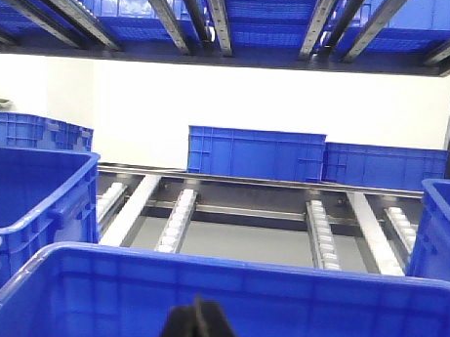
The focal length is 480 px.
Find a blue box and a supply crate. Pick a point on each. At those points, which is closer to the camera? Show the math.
Blue box: pixel (224, 151), depth ~ 151.0 cm
Supply crate: pixel (30, 197), depth ~ 86.9 cm
Compare the depths: 86.9 < 151.0
Answer: supply crate
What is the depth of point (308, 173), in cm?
149.3
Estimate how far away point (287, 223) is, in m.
1.14
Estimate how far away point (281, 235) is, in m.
1.10
